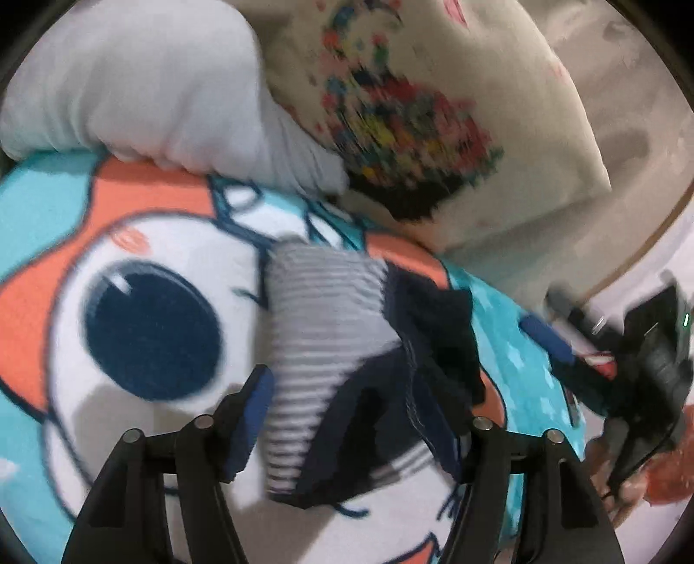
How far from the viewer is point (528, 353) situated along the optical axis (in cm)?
38.2

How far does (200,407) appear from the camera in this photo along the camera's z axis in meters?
0.119

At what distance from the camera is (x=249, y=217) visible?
205mm

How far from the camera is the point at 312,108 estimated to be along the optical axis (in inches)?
6.83

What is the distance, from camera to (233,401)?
0.080 metres

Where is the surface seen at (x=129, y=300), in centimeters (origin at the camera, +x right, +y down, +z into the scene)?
(-12.9, 0.2, 12.3)

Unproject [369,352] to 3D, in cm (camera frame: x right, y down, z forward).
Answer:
(1.5, 3.0, 14.2)

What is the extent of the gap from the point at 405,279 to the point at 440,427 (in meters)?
0.111

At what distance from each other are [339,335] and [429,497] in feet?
0.485

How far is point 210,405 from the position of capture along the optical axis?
12.3cm

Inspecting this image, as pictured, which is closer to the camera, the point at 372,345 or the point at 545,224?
the point at 372,345

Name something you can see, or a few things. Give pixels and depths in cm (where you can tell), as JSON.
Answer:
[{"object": "white pillow", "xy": [143, 87]}, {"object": "cream flowered pillow", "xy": [434, 117], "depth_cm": 15.1}, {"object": "cartoon blanket", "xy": [130, 243], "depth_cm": 13.9}, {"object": "pants", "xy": [347, 360], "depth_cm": 13.5}]

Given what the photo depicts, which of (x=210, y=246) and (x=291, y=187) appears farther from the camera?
(x=291, y=187)

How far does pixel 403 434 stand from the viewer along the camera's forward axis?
129mm

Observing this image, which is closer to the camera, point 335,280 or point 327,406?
point 327,406

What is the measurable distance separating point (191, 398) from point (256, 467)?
0.051 meters

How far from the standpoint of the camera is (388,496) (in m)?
0.140

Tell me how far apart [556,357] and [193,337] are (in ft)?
0.848
